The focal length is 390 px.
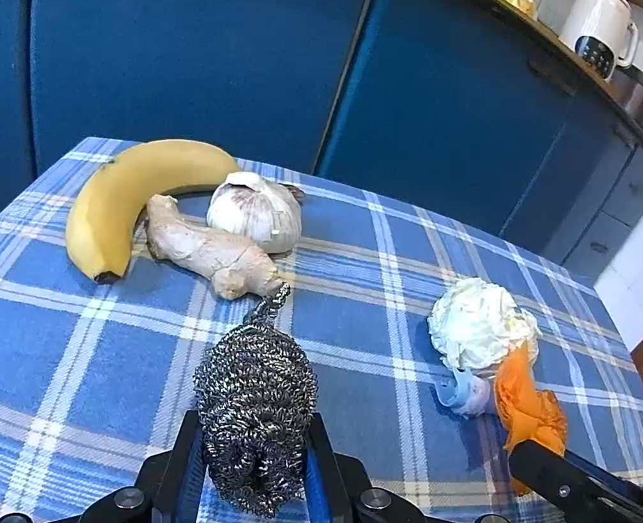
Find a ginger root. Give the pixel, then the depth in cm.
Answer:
(202, 252), 18.9 cm

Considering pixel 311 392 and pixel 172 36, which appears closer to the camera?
pixel 311 392

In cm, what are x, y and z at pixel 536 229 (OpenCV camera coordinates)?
(51.8, -9.2, 84.7)

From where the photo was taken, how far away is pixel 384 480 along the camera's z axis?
0.142 m

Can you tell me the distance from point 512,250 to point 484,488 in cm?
25.6

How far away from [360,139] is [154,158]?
0.374 m

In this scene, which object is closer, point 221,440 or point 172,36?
point 221,440

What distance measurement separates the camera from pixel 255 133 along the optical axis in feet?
1.585

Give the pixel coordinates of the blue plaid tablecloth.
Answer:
(11, 370)

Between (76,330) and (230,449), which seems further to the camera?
(76,330)

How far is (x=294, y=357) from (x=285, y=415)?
2.1 centimetres

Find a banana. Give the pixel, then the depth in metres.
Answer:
(119, 197), 0.187 metres

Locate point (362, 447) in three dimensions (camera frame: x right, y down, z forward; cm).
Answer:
(1.9, 7.7, 15.2)

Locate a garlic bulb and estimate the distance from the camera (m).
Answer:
(257, 210), 0.209 m

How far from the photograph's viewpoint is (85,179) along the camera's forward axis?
0.239 meters

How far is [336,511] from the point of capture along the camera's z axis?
0.070 metres

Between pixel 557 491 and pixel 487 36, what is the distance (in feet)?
1.880

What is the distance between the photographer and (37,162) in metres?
0.384

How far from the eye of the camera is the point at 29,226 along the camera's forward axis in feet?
0.611

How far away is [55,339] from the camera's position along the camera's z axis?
140mm

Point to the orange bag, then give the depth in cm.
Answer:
(525, 402), 15.3 cm

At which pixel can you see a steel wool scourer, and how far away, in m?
(257, 389), 0.105 m

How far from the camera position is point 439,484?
14.8 centimetres
